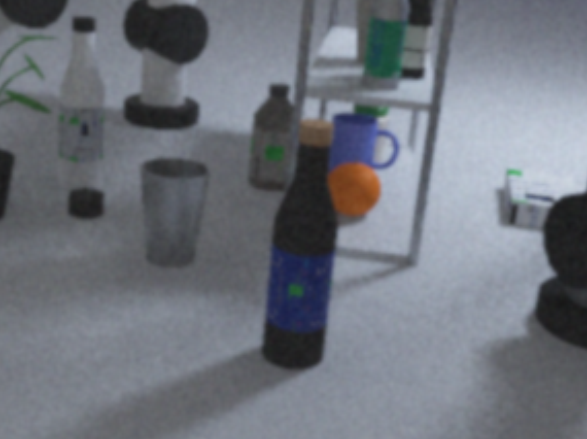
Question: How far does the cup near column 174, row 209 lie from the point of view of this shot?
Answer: 1026 millimetres.

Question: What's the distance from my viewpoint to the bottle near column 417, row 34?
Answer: 1163 millimetres.

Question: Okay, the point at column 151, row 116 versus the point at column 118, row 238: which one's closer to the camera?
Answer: The point at column 118, row 238.

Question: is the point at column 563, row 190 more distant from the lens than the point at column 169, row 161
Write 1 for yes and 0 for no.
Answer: 1

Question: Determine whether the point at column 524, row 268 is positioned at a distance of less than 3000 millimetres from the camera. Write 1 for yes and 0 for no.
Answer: 1

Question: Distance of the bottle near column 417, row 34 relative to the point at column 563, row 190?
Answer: 366 millimetres.

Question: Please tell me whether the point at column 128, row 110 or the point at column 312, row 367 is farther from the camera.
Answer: The point at column 128, row 110.

